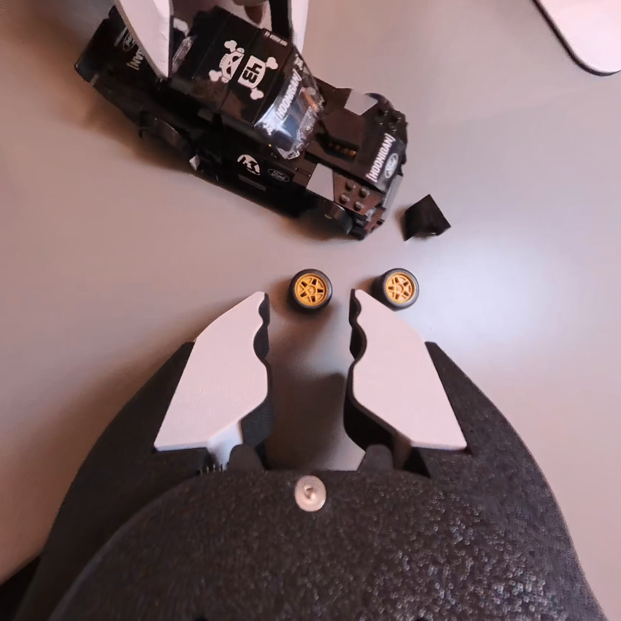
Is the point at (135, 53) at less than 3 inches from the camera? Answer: No.
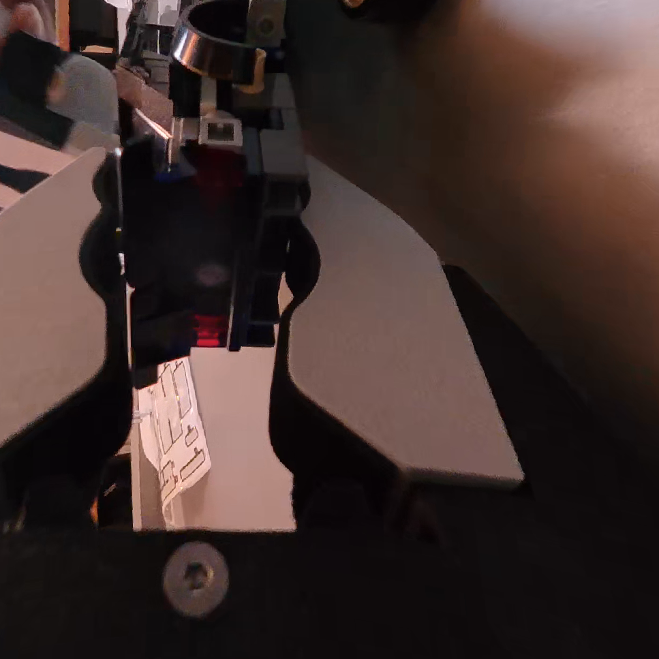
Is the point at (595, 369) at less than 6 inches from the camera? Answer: Yes.
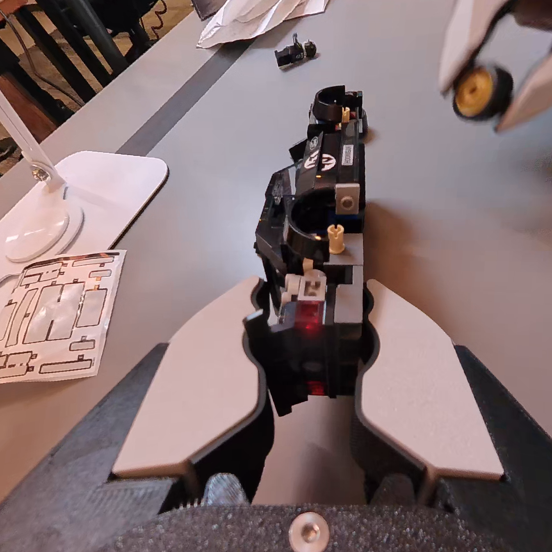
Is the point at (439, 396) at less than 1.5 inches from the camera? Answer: No.
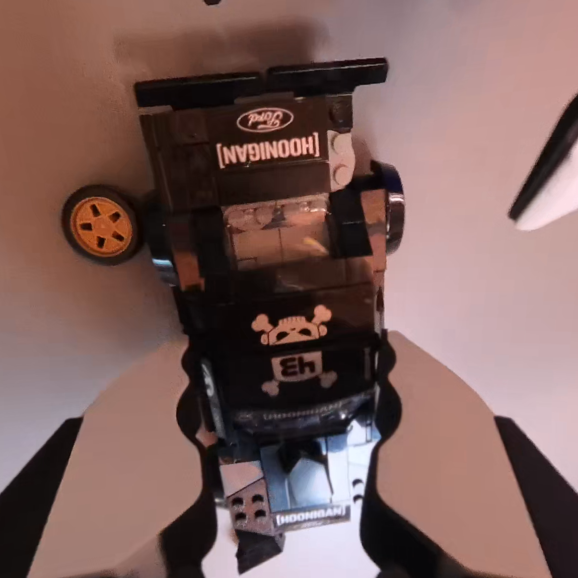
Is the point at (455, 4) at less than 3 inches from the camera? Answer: No.
